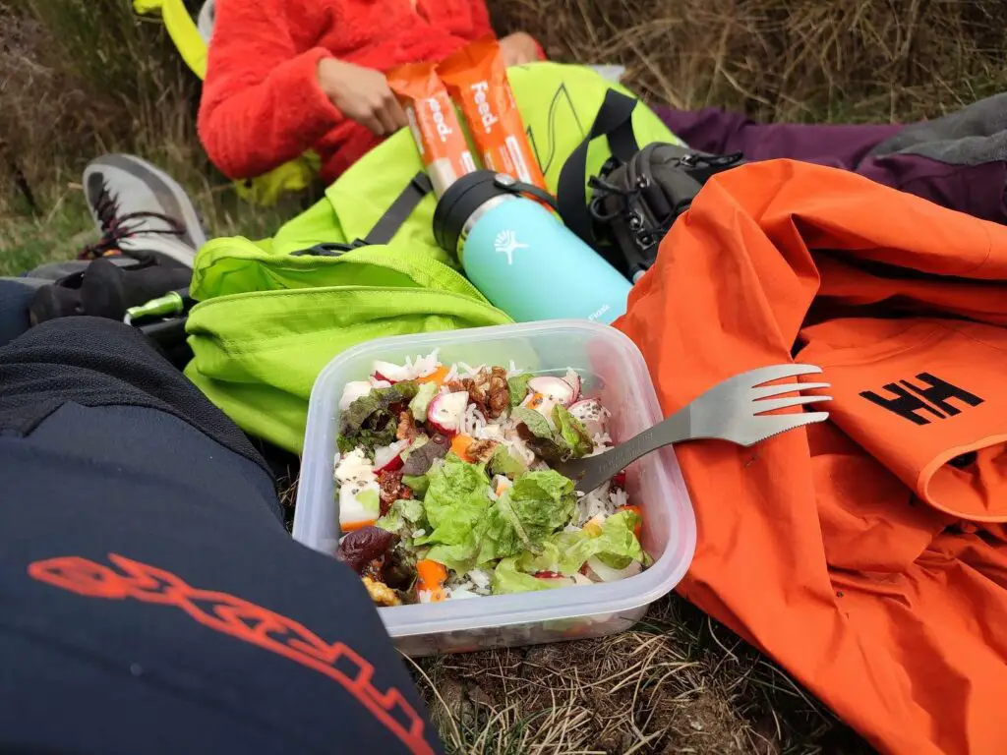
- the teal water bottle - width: 7.7 centimetres.
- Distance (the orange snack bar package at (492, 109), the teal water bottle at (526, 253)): 14.6 centimetres.
